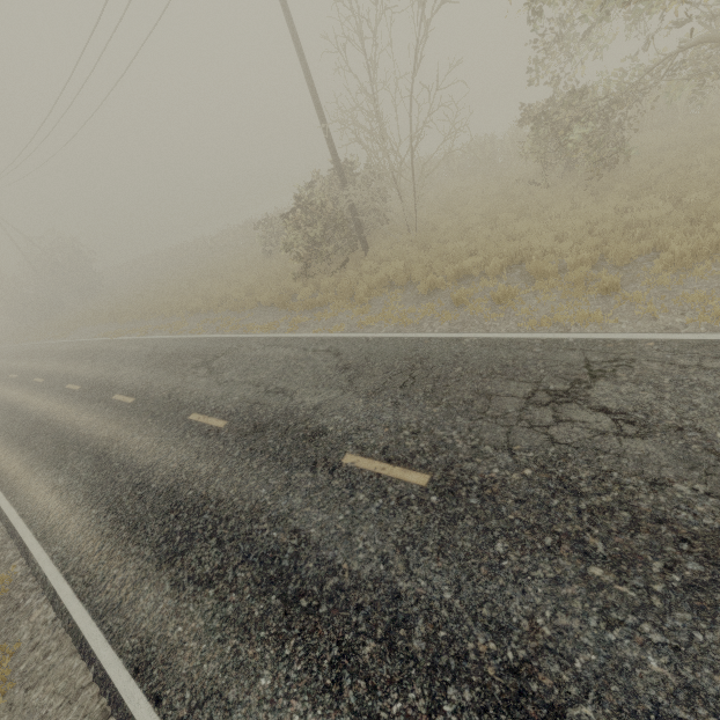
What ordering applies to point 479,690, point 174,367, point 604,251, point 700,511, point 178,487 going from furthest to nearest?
point 174,367, point 604,251, point 178,487, point 700,511, point 479,690

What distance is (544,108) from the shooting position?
1258cm

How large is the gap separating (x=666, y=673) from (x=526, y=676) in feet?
3.34

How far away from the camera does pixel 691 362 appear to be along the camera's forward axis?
5.06 m

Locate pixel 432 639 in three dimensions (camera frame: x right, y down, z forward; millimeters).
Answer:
(695, 2679, 3539)

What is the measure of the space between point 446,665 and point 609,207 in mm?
11233

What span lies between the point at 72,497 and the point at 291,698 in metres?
7.24

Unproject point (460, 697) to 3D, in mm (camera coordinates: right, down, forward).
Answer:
(854, 2872, 3141)

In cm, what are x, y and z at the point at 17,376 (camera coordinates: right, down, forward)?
(-1845, 90, 2010)

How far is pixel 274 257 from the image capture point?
20.5 metres

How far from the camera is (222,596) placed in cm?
478

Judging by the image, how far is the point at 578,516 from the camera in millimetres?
3917

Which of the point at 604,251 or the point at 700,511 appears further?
the point at 604,251

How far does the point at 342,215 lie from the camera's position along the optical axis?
14.4 metres

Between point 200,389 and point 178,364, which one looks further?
point 178,364

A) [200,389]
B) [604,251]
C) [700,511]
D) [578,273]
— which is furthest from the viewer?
[200,389]

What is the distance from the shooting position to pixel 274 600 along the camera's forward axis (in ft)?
14.7

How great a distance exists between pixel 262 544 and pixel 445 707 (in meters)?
2.95

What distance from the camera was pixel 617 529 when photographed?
3.68 meters

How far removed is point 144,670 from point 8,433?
13252 millimetres

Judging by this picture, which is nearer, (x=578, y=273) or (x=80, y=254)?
(x=578, y=273)

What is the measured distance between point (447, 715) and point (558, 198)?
13.8 metres
